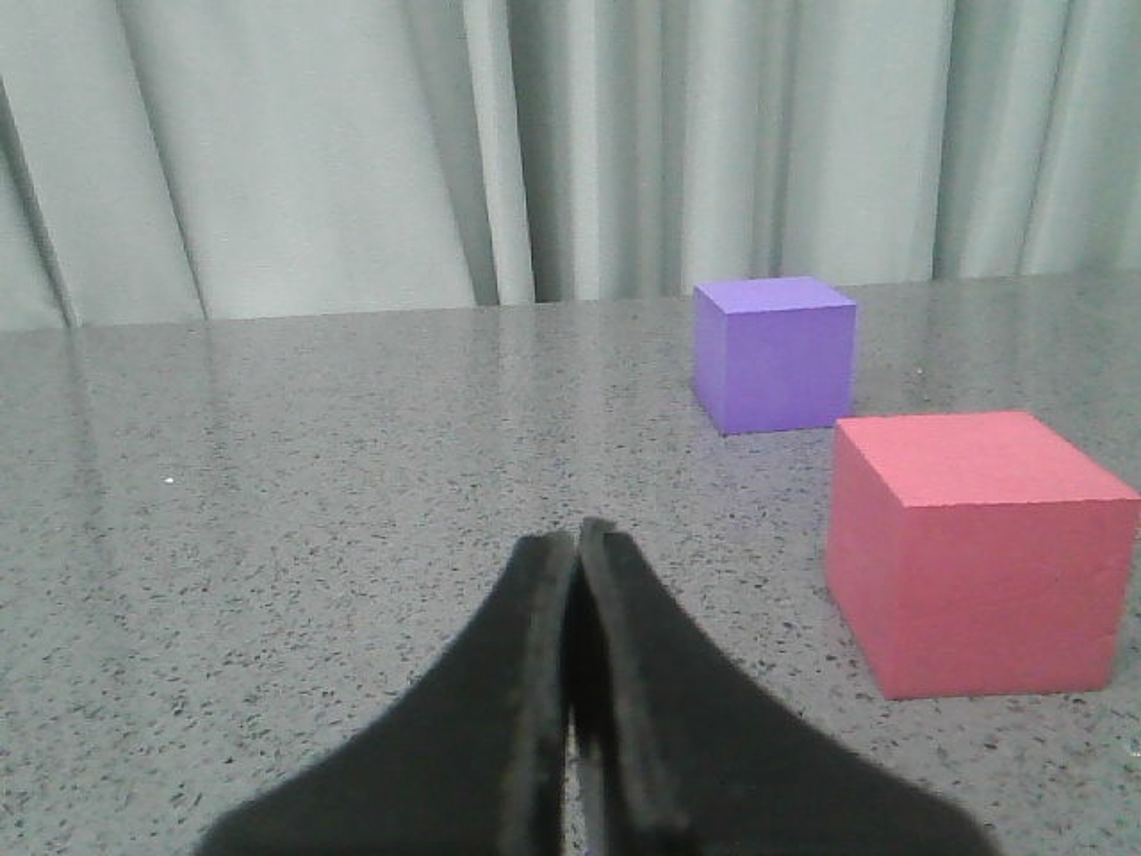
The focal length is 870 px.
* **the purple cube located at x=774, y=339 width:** 7.9 centimeters
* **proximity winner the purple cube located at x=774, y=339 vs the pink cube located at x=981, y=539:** the pink cube
